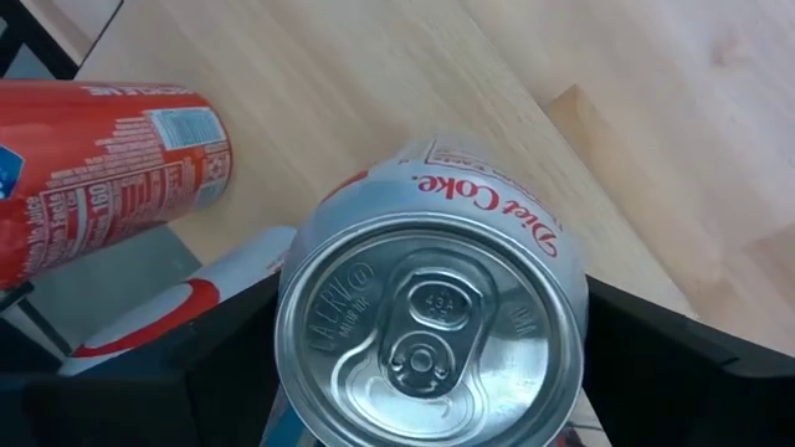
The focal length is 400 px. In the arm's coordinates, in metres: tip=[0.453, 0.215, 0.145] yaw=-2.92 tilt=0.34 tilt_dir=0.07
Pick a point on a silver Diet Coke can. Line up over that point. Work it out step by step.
Silver Diet Coke can: at (434, 325)
Going straight down, the gripper lands at: (431, 292)
Offset right in the picture: about 0.007 m
Offset up in the picture: about 0.010 m (measured parallel to the ground, though from here the point appears below the landing spot)
Picture right, in the arm's axes = (cos(yaw), sin(yaw)) = (cos(-2.92), sin(-2.92)) = (-0.976, -0.220)
Picture up, in the arm's axes = (-sin(yaw), cos(yaw)) = (0.220, -0.976)
Move = offset right * picture right + offset up * picture up = 0.007 * (-0.976, -0.220) + 0.010 * (0.220, -0.976) = (-0.005, -0.011) m
Target = tip + move = (0.453, 0.215) + (-0.005, -0.011) = (0.448, 0.204) m
Distance to move = sqrt((-0.005)^2 + (-0.011)^2) = 0.012 m
Lined up before the move (within 0.02 m)? 0.012 < 0.02, so yes
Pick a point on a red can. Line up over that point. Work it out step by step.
Red can: at (109, 149)
Going straight down, the gripper lands at: (431, 292)
Offset right in the picture: about -0.117 m
Offset up in the picture: about 0.034 m
Picture right, in the arm's axes = (cos(yaw), sin(yaw)) = (cos(-2.92), sin(-2.92)) = (-0.976, -0.220)
Picture up, in the arm's axes = (-sin(yaw), cos(yaw)) = (0.220, -0.976)
Move = offset right * picture right + offset up * picture up = -0.117 * (-0.976, -0.220) + 0.034 * (0.220, -0.976) = (0.122, -0.007) m
Target = tip + move = (0.453, 0.215) + (0.122, -0.007) = (0.575, 0.208) m
Distance to move = sqrt(0.122^2 + (-0.007)^2) = 0.122 m
Lined up before the move (within 0.02 m)? 0.122 >= 0.02, so no
